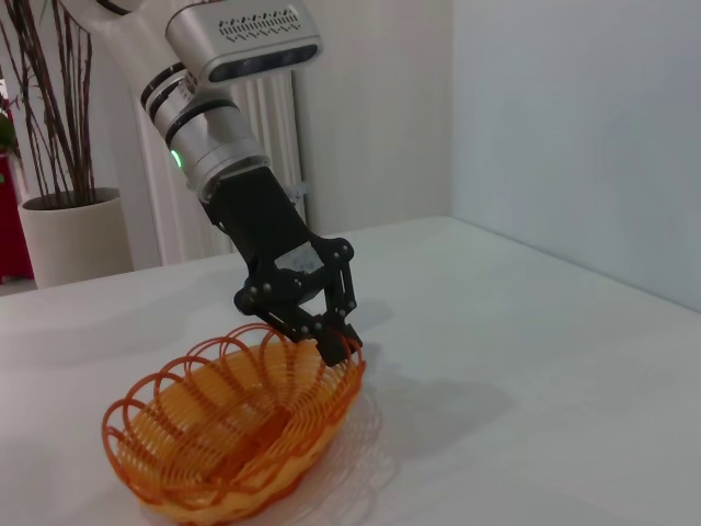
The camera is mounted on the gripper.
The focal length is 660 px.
**Question:** Does the point at (684,340) appear closer to the camera than the basket at (229,429) in this picture? Return a boolean.
**Answer:** False

**Question:** What is the depth value of the point at (294,488)? In inches, please.
**Answer:** 15.5

**Question:** What's nearer the camera in this picture, the point at (514,113) or the point at (302,503)?
**Answer:** point at (302,503)

**Question:** At what distance from the camera does the point at (85,248) appear? In inches, please.
**Answer:** 74.4

